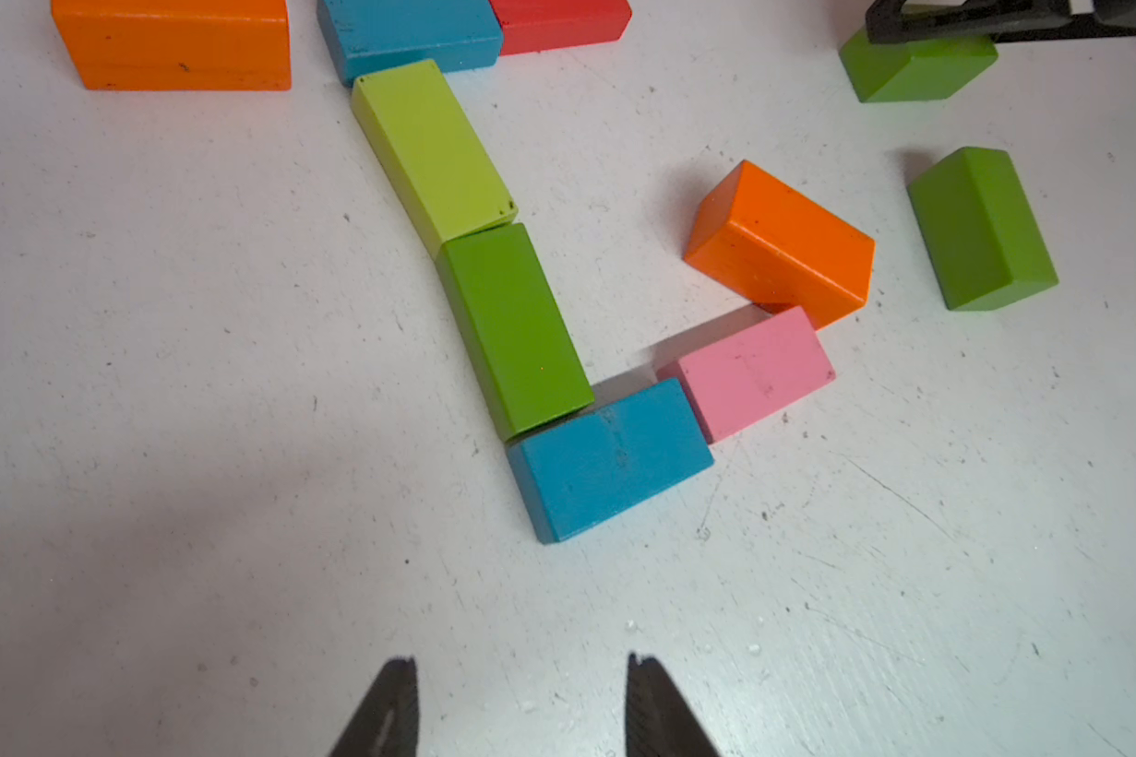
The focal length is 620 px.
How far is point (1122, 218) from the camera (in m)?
0.337
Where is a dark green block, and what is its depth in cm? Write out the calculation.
Location: (972, 208)
Opposite edges: (950, 155), (1007, 303)
Apparent size = √((1007 − 950)² + (303 − 155)²) = 159 px
Real size ≈ 6.4 cm
Depth = focal length × real size / apparent size = 620 × 6.4 / 159 = 25.0 cm
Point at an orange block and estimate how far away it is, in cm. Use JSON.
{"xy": [166, 5], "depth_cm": 17.2}
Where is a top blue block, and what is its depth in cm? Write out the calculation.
Location: (394, 20)
Opposite edges: (324, 35), (494, 12)
Apparent size = √((494 − 324)² + (35 − 12)²) = 172 px
Real size ≈ 6.1 cm
Depth = focal length × real size / apparent size = 620 × 6.1 / 172 = 22.0 cm
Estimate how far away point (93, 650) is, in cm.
14.6
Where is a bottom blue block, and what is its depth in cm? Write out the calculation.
Location: (609, 458)
Opposite edges: (524, 498), (697, 422)
Apparent size = √((697 − 524)² + (498 − 422)²) = 189 px
Real size ≈ 6.1 cm
Depth = focal length × real size / apparent size = 620 × 6.1 / 189 = 20.0 cm
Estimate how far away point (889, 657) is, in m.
0.210
